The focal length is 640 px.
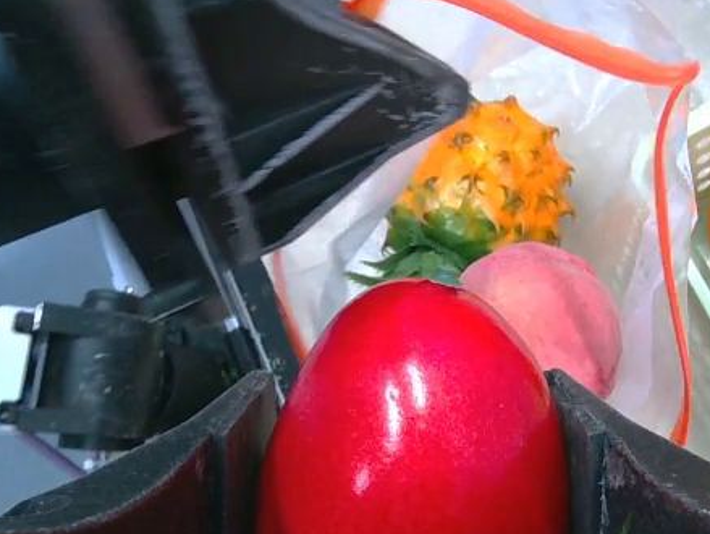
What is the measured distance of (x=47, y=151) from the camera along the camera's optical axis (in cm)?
11.8

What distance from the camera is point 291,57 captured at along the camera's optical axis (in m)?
0.143

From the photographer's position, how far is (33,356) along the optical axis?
0.334 m

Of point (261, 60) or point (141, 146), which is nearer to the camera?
point (141, 146)

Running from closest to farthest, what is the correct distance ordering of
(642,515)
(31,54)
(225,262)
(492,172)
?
(642,515), (31,54), (225,262), (492,172)

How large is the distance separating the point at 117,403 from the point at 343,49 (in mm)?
260

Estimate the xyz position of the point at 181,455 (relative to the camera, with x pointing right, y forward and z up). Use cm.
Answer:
(-2.5, 9.3, -2.7)

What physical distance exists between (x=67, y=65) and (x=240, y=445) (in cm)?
6.6

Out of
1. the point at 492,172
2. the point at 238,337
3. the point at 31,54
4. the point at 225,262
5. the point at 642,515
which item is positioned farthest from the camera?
the point at 238,337

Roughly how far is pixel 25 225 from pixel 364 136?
0.084 m

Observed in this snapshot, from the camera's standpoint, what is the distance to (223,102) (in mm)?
143

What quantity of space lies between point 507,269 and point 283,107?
115mm

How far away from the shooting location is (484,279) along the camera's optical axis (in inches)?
9.34

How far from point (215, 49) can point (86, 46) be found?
3.4 cm

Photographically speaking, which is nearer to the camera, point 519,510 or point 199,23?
point 519,510

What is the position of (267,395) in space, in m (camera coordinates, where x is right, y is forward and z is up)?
(-0.018, 0.131, -0.027)

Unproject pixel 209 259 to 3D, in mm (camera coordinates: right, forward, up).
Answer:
(-32, 143, 1)

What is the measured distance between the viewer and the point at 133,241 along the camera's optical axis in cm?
12.5

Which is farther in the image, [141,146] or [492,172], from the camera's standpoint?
[492,172]

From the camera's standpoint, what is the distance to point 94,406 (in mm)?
335

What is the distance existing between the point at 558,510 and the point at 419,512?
2.8cm

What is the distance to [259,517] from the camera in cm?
10.9

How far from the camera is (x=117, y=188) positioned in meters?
0.116
